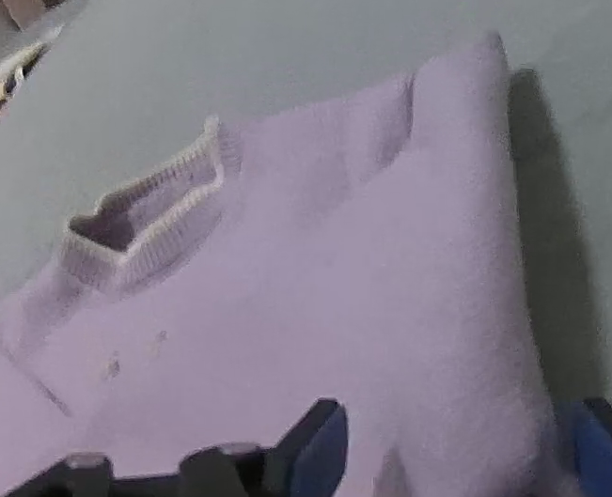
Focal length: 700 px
**What's the camera's distance to point (x=487, y=326)?**
roughly 15.1 cm

**In this picture, how far from the camera is point (x=456, y=65)?**
roughly 25.2 cm

**Who's closer to the camera, point (x=392, y=211) or point (x=120, y=358)?**
point (x=392, y=211)

**Depth estimate for point (x=315, y=44), please.**
roughly 44.1 cm

**Is point (x=239, y=55) nearer to the point the photo was taken from than point (x=204, y=307)? Answer yes or no.**
no

**Compute the norm of the vector from point (x=315, y=44) to point (x=456, y=65).**
roughly 20.5 cm

